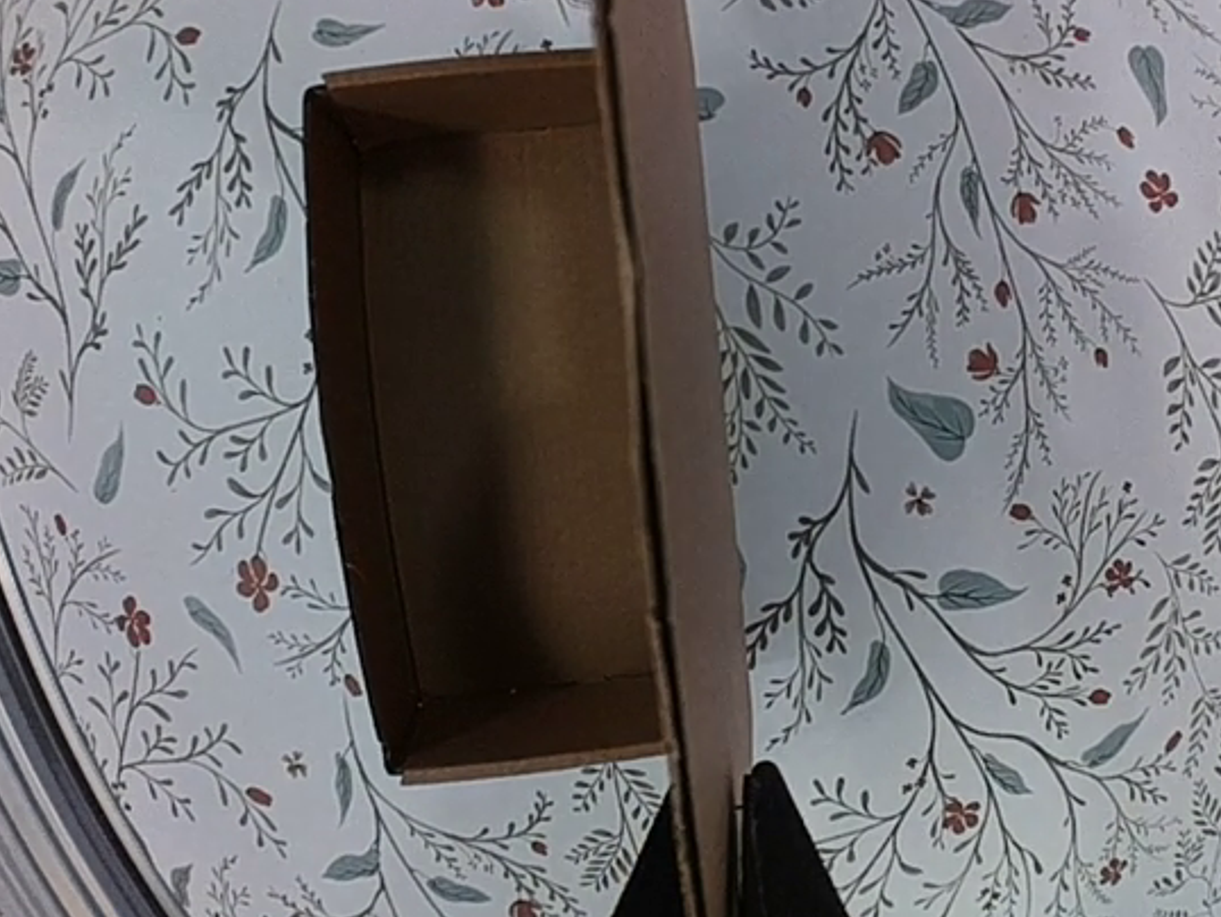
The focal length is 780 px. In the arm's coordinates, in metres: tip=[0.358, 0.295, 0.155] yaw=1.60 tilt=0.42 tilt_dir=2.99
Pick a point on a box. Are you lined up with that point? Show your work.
Box: pixel (514, 273)
Going straight down, the gripper lands at: (686, 557)
Offset right in the image: about -0.050 m
Offset up in the image: about 0.090 m
Image right, in the arm's axes = (cos(yaw), sin(yaw)) = (cos(1.60), sin(1.60)) = (-0.029, 1.000)
Image up, in the arm's axes = (-sin(yaw), cos(yaw)) = (-1.000, -0.029)
Move = offset right * image right + offset up * image up = -0.050 * (-0.029, 1.000) + 0.090 * (-1.000, -0.029) = (-0.089, -0.053) m
New position = tip + move = (0.358, 0.295) + (-0.089, -0.053) = (0.269, 0.242) m
Length of the move = sqrt((-0.089)^2 + (-0.053)^2) = 0.104 m
Lined up (within 0.02 m)? 0.104 >= 0.02, so no
